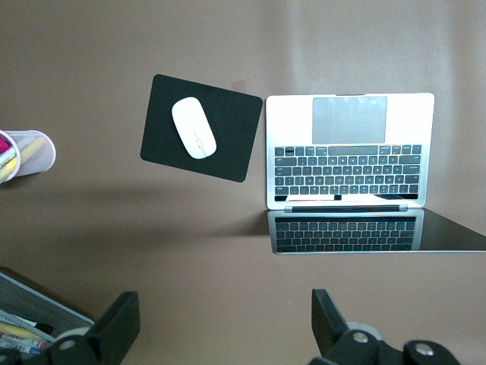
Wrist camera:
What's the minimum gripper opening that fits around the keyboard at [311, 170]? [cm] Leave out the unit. 8.8
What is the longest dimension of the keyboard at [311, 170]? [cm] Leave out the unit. 27.0
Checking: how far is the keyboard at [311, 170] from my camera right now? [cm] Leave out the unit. 55.0
